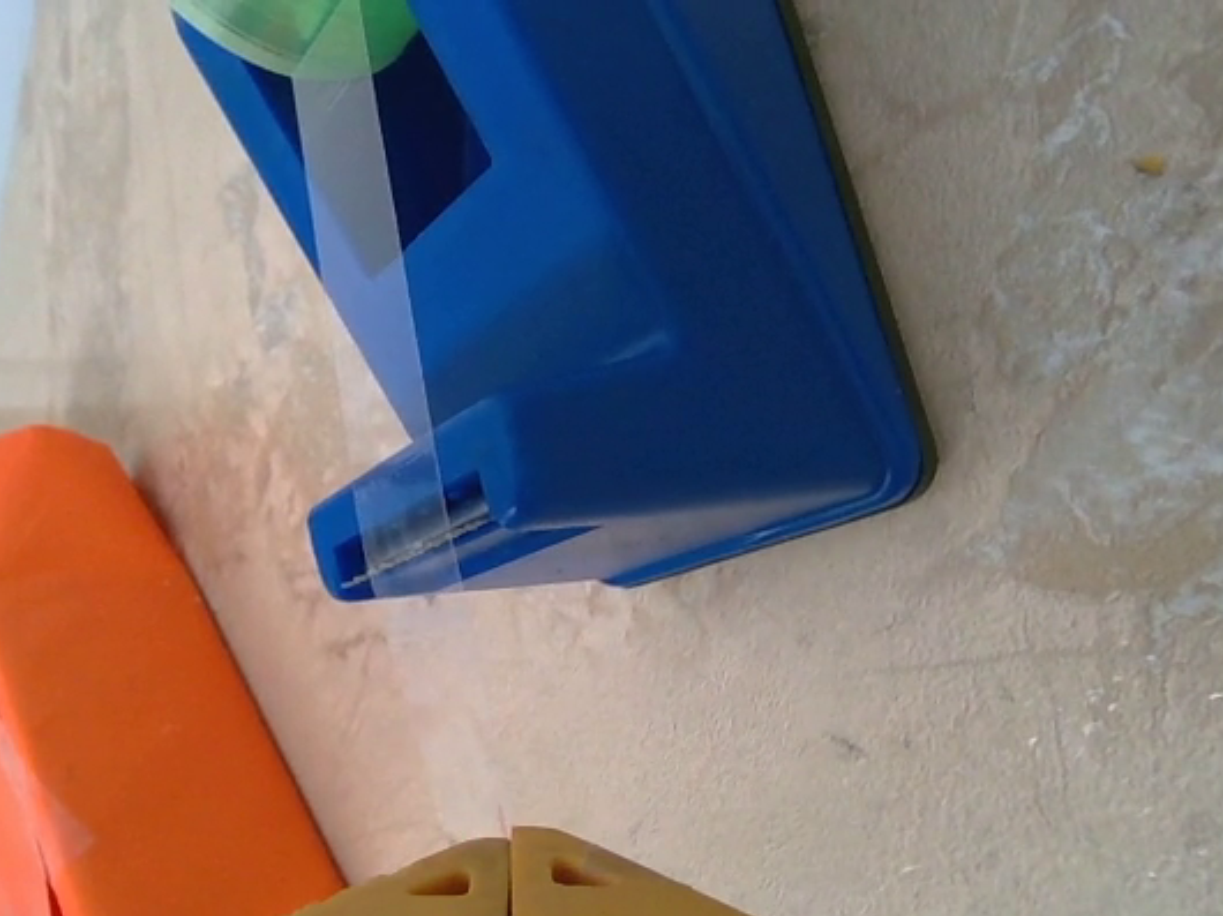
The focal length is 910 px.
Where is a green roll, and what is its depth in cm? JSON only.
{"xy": [324, 40], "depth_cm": 10.9}
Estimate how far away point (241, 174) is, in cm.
26.3
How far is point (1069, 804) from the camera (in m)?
0.12
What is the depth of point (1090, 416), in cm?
10.8
